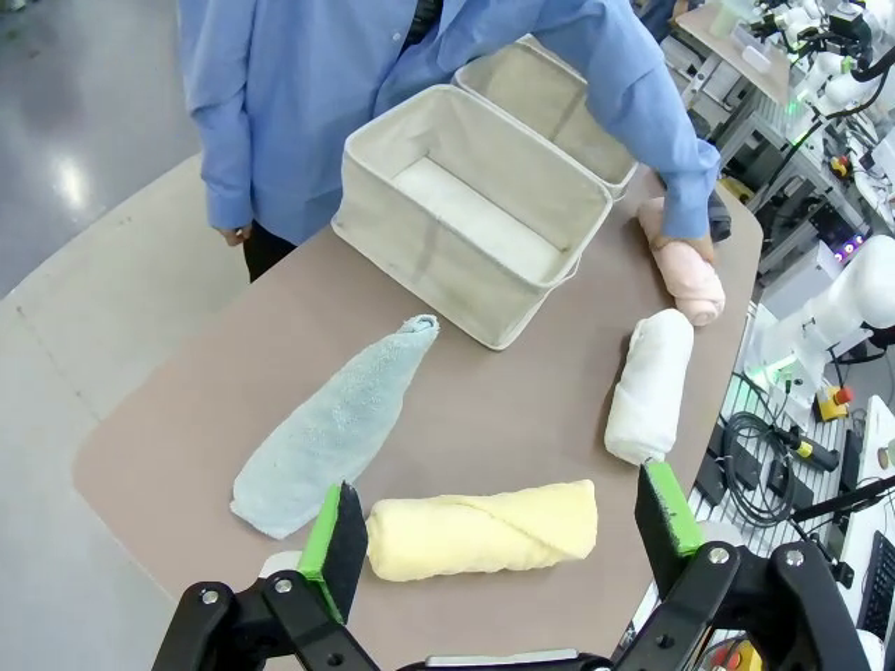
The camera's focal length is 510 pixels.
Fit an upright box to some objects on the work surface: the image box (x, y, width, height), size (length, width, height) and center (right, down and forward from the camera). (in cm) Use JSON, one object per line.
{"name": "light blue rolled towel", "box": [231, 316, 208, 224], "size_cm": [19.0, 7.7, 19.6], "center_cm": [-10.4, 8.6, 41.2]}
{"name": "white rolled towel", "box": [604, 309, 90, 157], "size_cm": [20.4, 8.3, 8.2], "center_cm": [24.9, 6.6, 61.0]}

